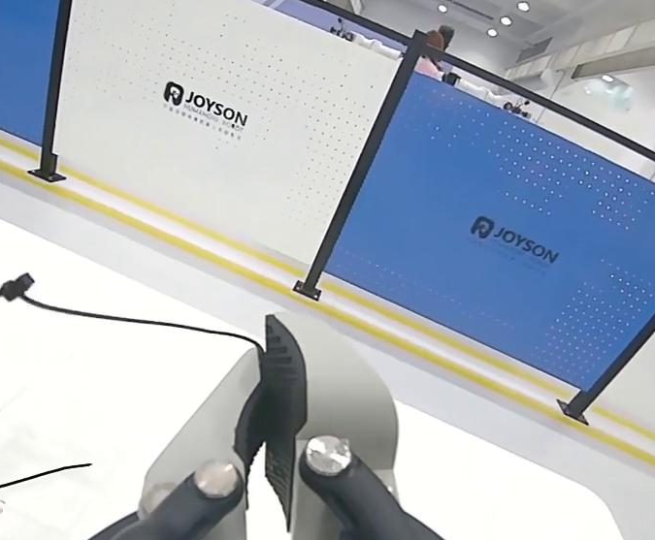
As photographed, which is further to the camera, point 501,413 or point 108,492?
point 501,413

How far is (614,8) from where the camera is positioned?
6814 mm

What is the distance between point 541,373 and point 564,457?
35.7 cm

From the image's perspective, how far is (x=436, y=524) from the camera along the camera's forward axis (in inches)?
16.69

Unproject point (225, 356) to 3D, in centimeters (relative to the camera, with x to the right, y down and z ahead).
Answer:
(-11.5, 10.2, 51.6)

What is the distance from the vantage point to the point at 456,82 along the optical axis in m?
1.786

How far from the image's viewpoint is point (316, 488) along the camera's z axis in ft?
0.271

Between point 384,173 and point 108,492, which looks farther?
point 384,173

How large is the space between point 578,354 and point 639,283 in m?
0.370

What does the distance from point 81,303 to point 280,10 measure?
1.572 m

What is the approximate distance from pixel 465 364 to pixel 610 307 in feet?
2.026

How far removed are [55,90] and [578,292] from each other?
2.218 metres

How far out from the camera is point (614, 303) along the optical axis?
1.972 metres

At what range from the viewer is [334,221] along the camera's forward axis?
1877 mm

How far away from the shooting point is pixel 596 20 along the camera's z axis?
7206mm

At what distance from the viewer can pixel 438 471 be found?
1.632ft

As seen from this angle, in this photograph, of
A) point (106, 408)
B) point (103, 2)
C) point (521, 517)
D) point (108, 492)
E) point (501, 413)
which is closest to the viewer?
point (108, 492)

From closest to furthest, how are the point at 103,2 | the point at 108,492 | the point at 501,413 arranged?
the point at 108,492, the point at 103,2, the point at 501,413

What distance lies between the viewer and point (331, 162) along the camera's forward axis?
1.823 m

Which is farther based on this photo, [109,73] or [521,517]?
[109,73]

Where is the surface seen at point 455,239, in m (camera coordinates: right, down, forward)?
(0.493, -0.097, 1.902)

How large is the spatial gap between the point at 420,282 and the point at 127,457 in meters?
1.707

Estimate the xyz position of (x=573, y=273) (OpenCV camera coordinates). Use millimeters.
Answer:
(963, 32, 1934)
